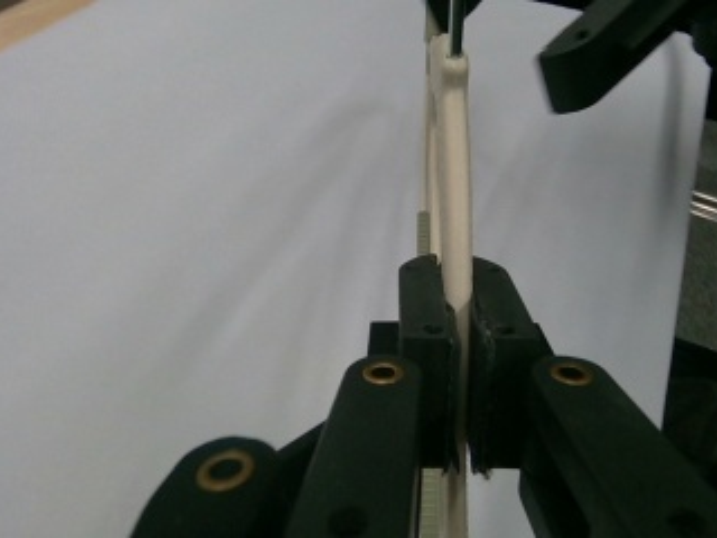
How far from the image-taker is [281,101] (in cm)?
34.4

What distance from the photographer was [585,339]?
0.226m

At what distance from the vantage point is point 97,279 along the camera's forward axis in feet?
0.842

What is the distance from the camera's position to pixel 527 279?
24.9cm

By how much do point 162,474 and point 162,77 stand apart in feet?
0.926

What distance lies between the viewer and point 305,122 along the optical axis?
0.330 metres

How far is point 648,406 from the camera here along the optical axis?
205 millimetres

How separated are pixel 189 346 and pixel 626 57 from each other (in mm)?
206

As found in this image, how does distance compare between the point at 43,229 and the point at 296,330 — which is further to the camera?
the point at 43,229

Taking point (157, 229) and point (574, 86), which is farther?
point (157, 229)

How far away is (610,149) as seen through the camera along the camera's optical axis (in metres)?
0.306

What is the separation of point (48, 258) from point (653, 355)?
307 mm

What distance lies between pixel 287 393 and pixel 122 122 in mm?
227

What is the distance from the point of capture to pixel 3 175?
304 millimetres

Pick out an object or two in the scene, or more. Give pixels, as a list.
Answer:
- hanger (453,169)

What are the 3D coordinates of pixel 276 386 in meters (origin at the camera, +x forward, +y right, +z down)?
(0.218, -0.035, 0.052)

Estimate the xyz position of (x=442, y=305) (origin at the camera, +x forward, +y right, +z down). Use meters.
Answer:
(0.089, 0.016, 0.007)

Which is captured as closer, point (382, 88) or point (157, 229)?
point (157, 229)
